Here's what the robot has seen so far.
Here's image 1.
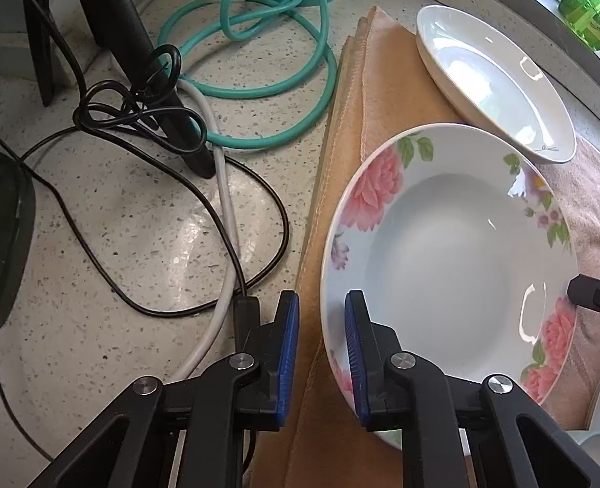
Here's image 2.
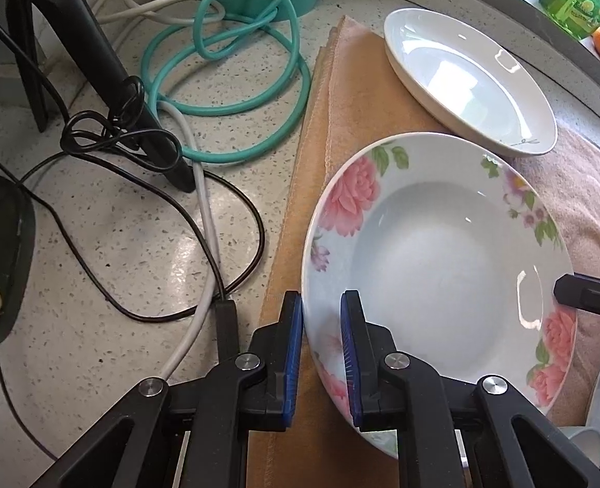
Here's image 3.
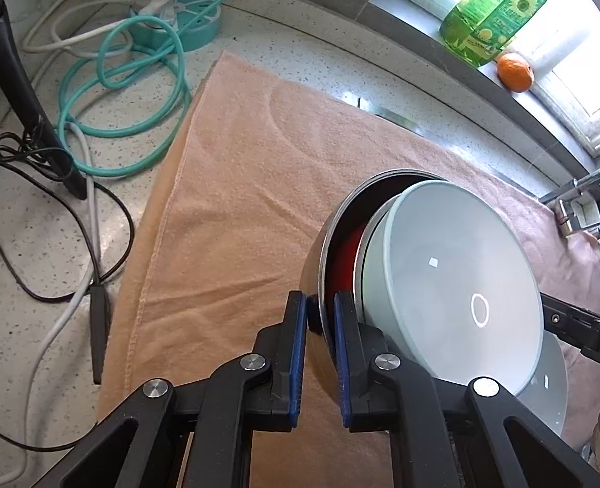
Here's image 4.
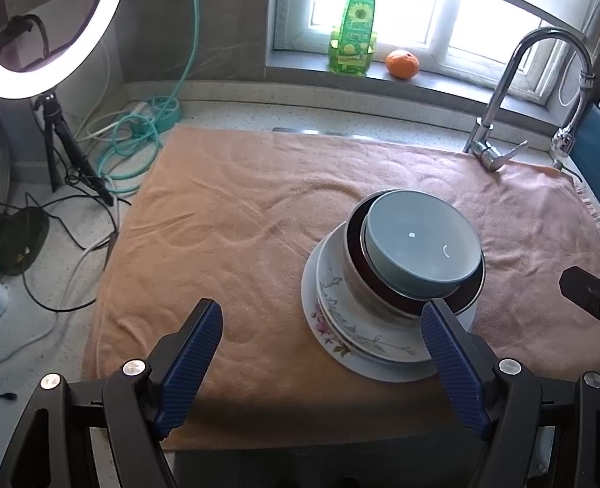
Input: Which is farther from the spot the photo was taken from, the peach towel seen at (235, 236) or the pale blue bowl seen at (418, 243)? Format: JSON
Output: {"estimate": "peach towel"}
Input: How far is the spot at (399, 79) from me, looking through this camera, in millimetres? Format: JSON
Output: {"estimate_mm": 612}
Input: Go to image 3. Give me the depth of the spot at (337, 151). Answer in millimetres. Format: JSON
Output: {"estimate_mm": 284}
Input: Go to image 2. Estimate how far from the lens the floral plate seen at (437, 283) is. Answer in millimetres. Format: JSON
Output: {"estimate_mm": 164}
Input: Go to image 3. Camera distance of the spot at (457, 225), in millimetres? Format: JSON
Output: {"estimate_mm": 152}
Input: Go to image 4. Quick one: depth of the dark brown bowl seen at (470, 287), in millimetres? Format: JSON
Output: {"estimate_mm": 261}
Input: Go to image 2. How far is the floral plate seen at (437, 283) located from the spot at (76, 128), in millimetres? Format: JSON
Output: {"estimate_mm": 283}
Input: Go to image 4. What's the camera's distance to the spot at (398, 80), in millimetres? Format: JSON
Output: {"estimate_mm": 610}
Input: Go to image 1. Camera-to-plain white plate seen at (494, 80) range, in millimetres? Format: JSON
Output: {"estimate_mm": 224}
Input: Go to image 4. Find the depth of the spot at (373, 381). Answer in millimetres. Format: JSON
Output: {"estimate_mm": 304}
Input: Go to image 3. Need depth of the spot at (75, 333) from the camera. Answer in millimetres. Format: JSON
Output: {"estimate_mm": 187}
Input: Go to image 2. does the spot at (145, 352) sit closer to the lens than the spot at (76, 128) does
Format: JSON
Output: {"estimate": true}
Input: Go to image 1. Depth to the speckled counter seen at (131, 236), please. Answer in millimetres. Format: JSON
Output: {"estimate_mm": 173}
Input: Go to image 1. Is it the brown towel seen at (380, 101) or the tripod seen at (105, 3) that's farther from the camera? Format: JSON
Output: {"estimate": "brown towel"}
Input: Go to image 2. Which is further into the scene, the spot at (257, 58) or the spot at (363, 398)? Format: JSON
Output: {"estimate": "spot at (257, 58)"}
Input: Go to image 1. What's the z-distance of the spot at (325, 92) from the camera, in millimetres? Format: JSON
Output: {"estimate_mm": 212}
